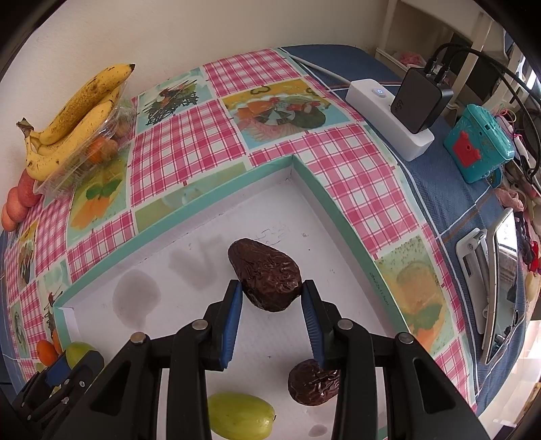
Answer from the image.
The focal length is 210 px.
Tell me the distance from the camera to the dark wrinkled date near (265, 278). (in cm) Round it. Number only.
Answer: 11
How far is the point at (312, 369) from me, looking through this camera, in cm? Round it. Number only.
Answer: 11
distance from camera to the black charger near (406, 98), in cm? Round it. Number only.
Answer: 14
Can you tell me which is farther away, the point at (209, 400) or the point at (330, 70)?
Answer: point at (330, 70)
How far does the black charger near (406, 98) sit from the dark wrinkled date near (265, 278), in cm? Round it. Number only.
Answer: 21
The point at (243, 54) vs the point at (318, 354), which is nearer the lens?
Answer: point at (318, 354)
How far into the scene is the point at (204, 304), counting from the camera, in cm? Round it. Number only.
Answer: 14
